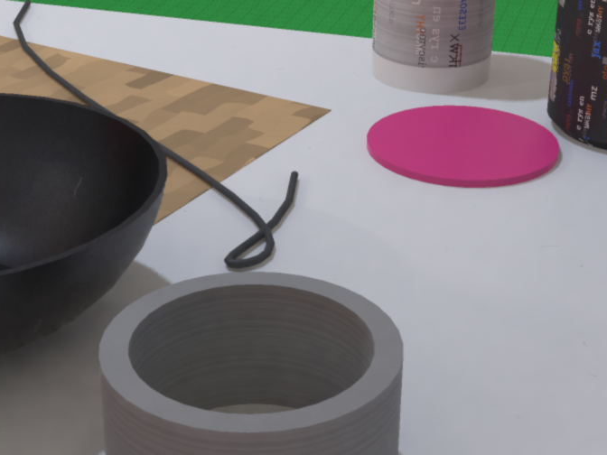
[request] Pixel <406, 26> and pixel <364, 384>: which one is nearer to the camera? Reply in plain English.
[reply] That would be pixel <364, 384>.
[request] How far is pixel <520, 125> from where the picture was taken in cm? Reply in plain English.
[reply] Approximately 69.2 centimeters.
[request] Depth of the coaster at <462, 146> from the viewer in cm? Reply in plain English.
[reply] Its depth is about 66.5 centimeters.
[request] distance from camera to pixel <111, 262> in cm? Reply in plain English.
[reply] Somewhere near 46.2 centimeters.
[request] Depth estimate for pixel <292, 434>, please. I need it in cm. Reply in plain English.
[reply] Around 37.3 centimeters.
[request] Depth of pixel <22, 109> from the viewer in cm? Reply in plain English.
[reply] The depth is 56.9 centimeters.
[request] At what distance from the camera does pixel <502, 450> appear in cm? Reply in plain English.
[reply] Roughly 44.4 centimeters from the viewpoint.
